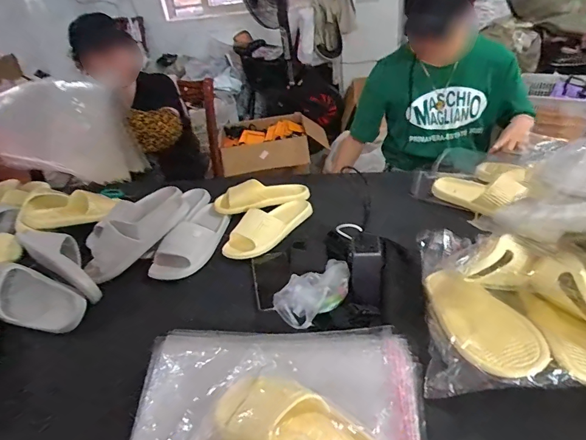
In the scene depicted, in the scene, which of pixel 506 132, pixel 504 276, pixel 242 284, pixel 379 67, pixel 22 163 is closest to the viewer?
pixel 504 276

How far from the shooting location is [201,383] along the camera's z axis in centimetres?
58.5

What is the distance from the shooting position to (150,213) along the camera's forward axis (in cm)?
96.4

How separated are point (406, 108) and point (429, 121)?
0.082 m

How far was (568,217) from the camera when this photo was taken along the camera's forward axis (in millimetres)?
584

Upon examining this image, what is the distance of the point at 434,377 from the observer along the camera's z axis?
1.917 ft

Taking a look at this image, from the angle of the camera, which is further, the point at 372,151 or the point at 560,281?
the point at 372,151

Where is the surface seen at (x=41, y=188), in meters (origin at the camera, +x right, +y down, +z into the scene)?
(-0.747, -0.095, 1.157)

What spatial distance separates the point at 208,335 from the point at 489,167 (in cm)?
86.3

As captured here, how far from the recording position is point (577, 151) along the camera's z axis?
0.672m

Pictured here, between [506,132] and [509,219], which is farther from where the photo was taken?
[506,132]

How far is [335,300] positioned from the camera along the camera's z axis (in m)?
0.707

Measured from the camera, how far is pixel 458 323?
606mm

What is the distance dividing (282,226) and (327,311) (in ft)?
0.876

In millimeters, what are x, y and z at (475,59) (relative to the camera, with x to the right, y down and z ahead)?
(531, -469, 1135)

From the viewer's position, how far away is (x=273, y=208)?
1.007m

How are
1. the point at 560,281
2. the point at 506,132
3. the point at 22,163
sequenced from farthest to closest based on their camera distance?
1. the point at 506,132
2. the point at 22,163
3. the point at 560,281

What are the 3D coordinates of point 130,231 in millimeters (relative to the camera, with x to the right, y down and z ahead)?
(-375, 26, 899)

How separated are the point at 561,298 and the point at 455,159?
0.642 meters

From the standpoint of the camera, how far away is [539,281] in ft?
1.890

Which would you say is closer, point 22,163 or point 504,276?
point 504,276

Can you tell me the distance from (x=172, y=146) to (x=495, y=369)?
1.193 m

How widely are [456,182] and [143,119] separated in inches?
35.82
